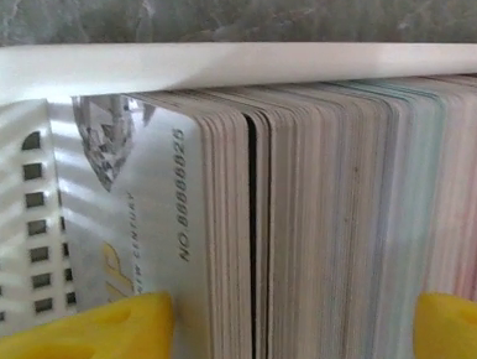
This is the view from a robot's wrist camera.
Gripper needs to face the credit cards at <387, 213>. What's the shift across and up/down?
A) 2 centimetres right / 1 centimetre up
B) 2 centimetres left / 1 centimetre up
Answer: A
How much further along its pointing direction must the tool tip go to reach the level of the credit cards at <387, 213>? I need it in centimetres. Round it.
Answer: 2 centimetres
